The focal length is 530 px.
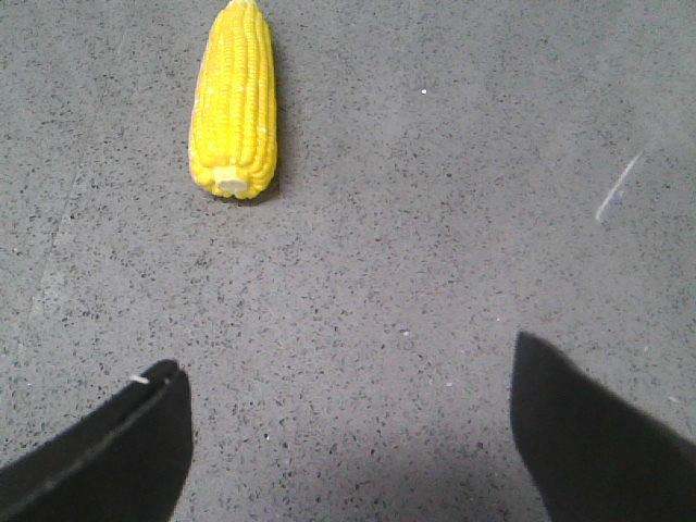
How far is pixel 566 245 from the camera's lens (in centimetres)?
33.1

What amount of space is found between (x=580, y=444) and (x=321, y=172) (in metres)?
0.280

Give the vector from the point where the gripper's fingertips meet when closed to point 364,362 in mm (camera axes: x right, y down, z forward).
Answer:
(8, 28, 164)

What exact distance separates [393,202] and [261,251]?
0.089 metres

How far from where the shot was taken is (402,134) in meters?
0.374

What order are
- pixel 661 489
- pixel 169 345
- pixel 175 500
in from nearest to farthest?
1. pixel 661 489
2. pixel 175 500
3. pixel 169 345

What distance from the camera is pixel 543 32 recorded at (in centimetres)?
45.2

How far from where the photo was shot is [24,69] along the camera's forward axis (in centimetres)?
38.4

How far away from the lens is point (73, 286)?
0.962 ft

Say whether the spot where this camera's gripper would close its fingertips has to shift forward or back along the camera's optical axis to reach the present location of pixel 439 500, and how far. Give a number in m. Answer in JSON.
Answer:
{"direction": "forward", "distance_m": 0.131}

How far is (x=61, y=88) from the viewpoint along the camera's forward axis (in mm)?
375

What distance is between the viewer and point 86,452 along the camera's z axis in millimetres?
78

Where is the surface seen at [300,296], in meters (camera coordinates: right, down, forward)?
(-0.025, 0.027, 0.299)

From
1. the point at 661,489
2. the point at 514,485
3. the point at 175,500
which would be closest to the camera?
the point at 661,489

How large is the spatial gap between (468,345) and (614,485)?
0.215 meters

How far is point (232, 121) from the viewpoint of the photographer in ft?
1.014

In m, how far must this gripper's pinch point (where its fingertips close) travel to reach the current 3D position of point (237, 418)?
0.162

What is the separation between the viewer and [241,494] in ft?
0.797

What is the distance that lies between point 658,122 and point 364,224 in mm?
243

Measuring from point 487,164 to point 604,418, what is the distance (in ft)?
0.977

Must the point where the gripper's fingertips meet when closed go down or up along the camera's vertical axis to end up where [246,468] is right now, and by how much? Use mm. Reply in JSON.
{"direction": "down", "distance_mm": 70}

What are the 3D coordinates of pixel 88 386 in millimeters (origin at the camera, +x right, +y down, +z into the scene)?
(-125, 68, 264)

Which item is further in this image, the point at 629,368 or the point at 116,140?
the point at 116,140

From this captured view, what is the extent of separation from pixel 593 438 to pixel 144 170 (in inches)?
12.43

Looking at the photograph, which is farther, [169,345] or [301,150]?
[301,150]

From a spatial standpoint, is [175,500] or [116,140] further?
[116,140]

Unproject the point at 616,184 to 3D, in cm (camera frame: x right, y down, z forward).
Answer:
(18.2, -4.3, 36.2)
